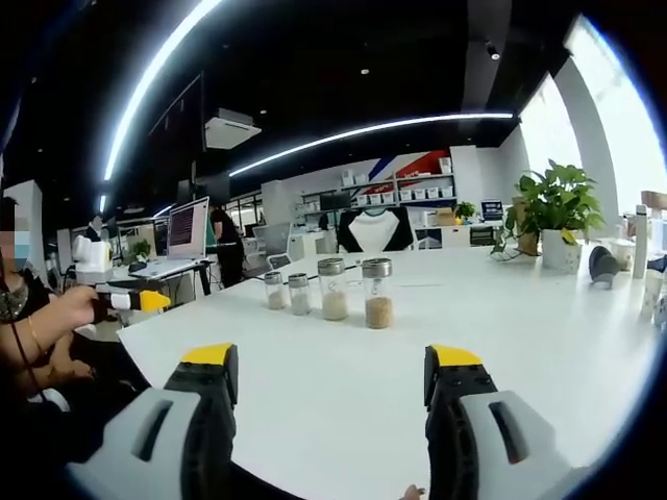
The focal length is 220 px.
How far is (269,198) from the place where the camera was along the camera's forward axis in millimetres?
5579

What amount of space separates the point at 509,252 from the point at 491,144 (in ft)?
15.18

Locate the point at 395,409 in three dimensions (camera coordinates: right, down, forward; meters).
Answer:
(0.069, 0.172, 0.181)

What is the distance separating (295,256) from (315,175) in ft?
9.33

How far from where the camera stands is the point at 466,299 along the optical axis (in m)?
0.42

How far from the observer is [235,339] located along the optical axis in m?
0.37

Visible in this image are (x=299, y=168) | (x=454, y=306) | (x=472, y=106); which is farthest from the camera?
(x=299, y=168)

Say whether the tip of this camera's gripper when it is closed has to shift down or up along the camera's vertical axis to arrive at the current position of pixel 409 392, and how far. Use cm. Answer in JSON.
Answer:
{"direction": "down", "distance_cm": 11.1}

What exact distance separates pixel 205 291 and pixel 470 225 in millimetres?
2842

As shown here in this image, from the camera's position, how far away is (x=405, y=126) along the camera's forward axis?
12.643 ft

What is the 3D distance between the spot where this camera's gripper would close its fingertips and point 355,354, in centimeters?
20.6

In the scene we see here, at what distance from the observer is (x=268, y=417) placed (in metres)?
0.18

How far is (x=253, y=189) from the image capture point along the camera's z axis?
558.2 cm

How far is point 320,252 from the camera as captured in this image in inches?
160.71

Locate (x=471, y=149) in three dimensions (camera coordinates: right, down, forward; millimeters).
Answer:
(3201, -2276, 3876)

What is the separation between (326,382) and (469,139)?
5.58 metres

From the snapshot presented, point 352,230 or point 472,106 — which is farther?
point 472,106

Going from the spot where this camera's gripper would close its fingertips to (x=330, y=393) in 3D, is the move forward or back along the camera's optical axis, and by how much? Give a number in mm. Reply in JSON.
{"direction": "forward", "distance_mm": 96}

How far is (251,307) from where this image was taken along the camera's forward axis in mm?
547

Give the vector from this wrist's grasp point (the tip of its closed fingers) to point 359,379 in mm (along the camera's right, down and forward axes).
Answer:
(25, 112, 117)

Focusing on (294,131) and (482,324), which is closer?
(482,324)

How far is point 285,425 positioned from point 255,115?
3.67 m

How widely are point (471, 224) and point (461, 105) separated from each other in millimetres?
2213

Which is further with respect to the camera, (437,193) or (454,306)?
(437,193)

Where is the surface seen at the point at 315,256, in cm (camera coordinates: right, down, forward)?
(-9.3, 4.4, 129.7)

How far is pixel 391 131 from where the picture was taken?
4.12 metres

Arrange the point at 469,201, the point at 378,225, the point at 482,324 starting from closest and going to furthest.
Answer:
the point at 482,324
the point at 378,225
the point at 469,201
